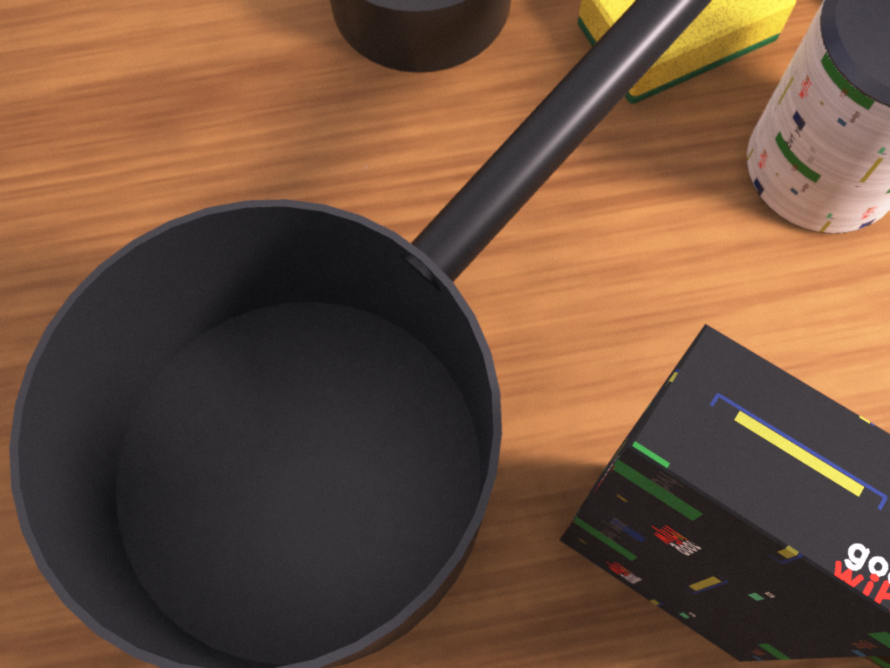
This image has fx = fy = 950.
The pot at pixel (286, 409) sits 42.5 cm from the camera.
The image puts the box at pixel (749, 511) at a depth of 23.3 cm.
From the lens, the surface at (298, 42) is about 49.5 cm away.
The box at pixel (749, 511) and the pot at pixel (286, 409) sit about 24.1 cm from each other.
Between the surface at (873, 324) and the surface at (519, 188), the one closer to the camera is the surface at (519, 188).
Out of the surface at (634, 14) and the surface at (322, 329), the one further from the camera is the surface at (322, 329).
